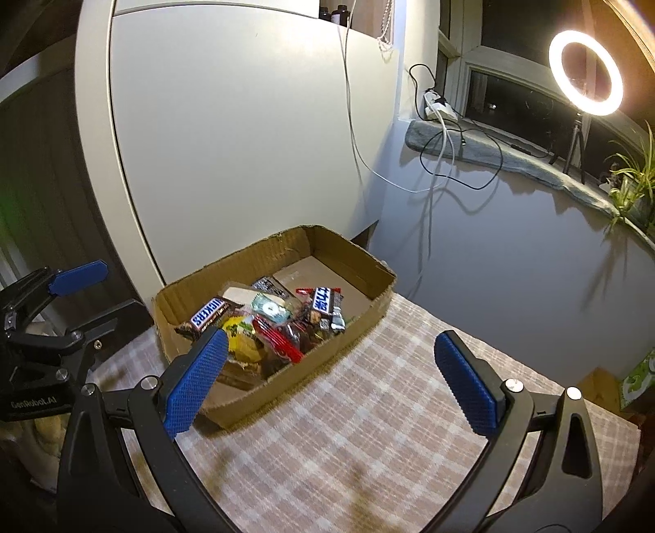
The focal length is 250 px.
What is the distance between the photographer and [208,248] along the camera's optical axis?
0.337 m

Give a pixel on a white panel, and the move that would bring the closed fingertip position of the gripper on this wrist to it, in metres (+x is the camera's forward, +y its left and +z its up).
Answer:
(245, 144), offset (0.182, 0.116, 0.195)

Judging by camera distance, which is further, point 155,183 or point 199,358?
point 155,183

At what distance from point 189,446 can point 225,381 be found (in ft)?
0.288

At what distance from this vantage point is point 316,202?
498 millimetres

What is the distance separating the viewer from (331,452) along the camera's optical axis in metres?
0.187

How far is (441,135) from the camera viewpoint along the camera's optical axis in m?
0.529

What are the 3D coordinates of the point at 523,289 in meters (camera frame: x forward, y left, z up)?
(0.547, -0.544, -0.086)

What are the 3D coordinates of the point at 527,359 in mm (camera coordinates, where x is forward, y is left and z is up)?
(591, -659, -334)

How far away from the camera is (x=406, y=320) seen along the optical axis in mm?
319

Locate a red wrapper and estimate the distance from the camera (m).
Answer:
[278,341], 0.205 m

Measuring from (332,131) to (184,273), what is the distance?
1.172 feet

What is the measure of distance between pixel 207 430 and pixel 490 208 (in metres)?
0.708

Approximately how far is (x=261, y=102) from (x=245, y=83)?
40mm

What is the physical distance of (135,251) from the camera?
0.233 m

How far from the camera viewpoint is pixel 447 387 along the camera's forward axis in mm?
239

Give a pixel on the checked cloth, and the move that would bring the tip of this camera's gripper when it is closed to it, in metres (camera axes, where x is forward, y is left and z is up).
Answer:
(389, 431), offset (0.075, -0.059, -0.136)

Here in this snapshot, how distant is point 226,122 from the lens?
0.269 metres

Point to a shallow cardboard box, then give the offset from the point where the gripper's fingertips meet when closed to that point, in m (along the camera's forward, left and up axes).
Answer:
[356, 324], offset (0.124, -0.028, -0.031)

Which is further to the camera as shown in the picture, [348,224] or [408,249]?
[408,249]

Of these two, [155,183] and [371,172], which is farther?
[371,172]

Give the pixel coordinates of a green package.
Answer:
(638, 379)
